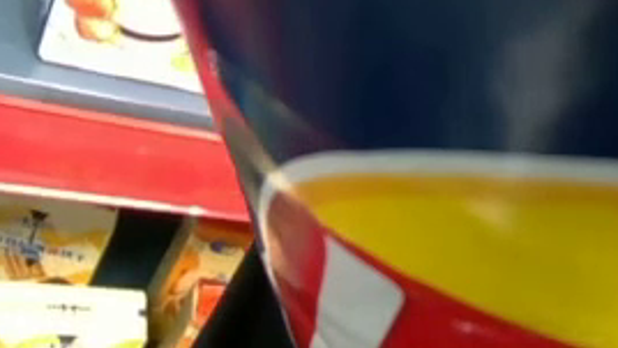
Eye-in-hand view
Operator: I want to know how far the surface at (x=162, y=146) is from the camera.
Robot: Approx. 368 millimetres.
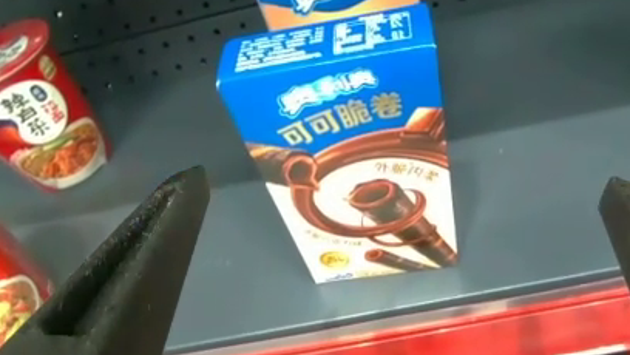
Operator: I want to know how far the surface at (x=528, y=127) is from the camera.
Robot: Approx. 356 millimetres.
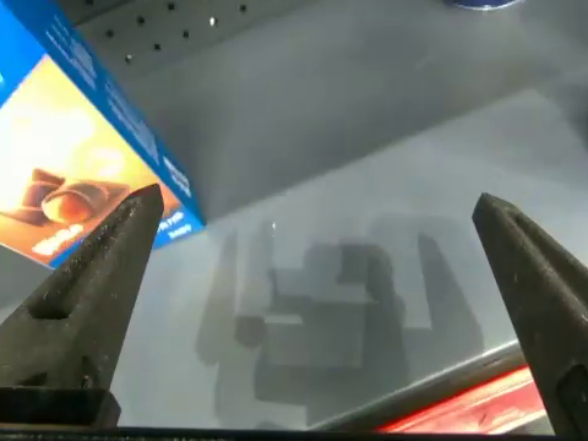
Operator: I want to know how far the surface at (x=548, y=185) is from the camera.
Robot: Approx. 221 millimetres.
